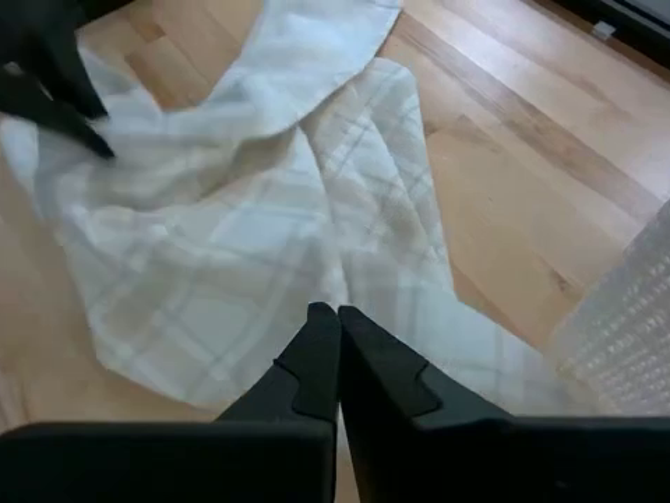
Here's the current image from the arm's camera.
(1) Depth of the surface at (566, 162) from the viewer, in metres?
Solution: 0.329
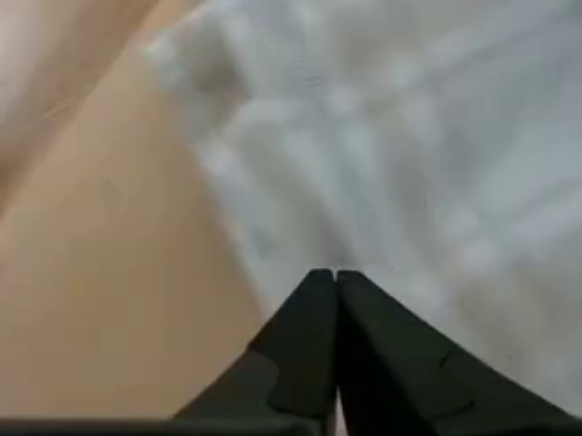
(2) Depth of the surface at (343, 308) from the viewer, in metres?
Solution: 0.089
